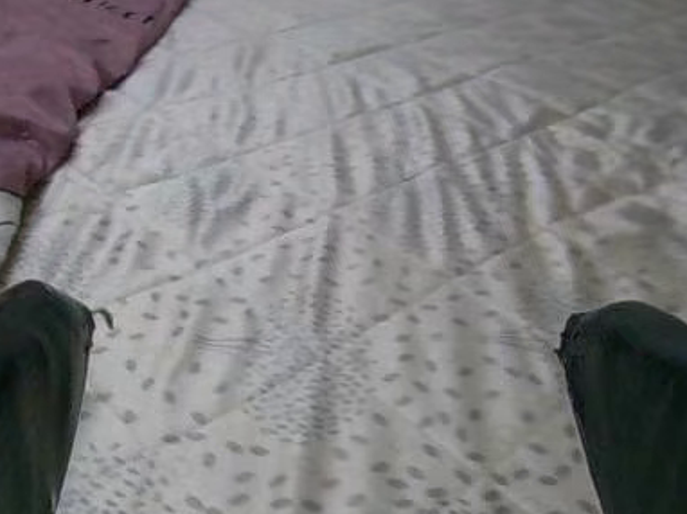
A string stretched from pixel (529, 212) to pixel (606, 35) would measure 432 millimeters.
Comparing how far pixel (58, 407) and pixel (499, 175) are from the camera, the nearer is pixel (58, 407).
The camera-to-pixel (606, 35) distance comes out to 843 millimeters.
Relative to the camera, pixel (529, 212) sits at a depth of 504 millimeters.
